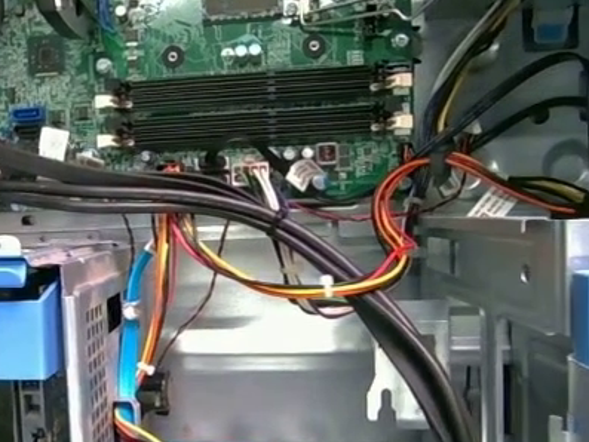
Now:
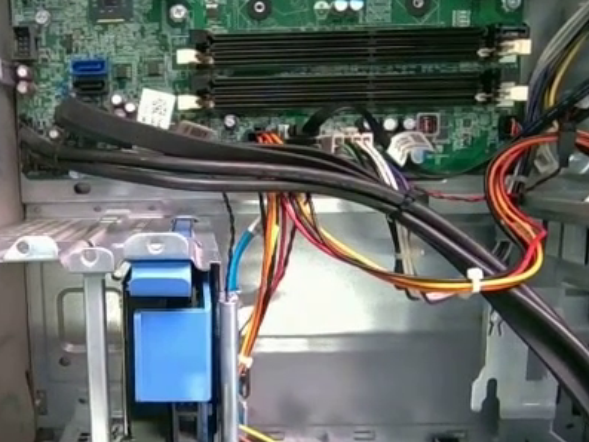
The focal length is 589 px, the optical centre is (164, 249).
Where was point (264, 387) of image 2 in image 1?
[195, 405]
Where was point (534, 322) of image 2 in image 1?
[387, 325]
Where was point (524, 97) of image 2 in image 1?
[411, 124]
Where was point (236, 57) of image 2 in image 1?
[153, 100]
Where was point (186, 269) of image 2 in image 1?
[21, 265]
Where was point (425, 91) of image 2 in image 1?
[322, 123]
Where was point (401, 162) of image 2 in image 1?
[301, 188]
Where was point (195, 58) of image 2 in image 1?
[110, 102]
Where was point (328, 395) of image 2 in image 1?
[259, 413]
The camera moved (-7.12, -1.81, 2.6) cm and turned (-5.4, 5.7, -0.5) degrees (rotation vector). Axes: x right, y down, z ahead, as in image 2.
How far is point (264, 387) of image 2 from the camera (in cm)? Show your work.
In image 1: (195, 405)
Lens distortion: small
Without the rotation = (195, 405) rotated by (5.4, -5.7, 0.5) degrees = (135, 347)
Shift in x = 135 − 264 = -129 px
Pixels from centre = 135 − 164 = -29 px
Depth = (focal length × move right − pixels from centre × move ahead) / shift = (589 × (-7.12) − (-29) × 2.6) / (-129) = (-4193.68 − (-75.4)) / (-129) = -4118.28 / (-129) = 31.9 cm
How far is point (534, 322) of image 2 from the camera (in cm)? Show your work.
In image 1: (387, 325)
Lens distortion: small
Without the rotation = (387, 325) rotated by (5.4, -5.7, 0.5) degrees = (320, 269)
Shift in x = 320 − 534 = -214 px
Pixels from centre = 320 − 164 = 156 px
Depth = (focal length × move right − pixels from centre × move ahead) / shift = (589 × (-7.12) − 156 × 2.6) / (-214) = (-4193.68 − 405.6) / (-214) = -4599.28 / (-214) = 21.5 cm
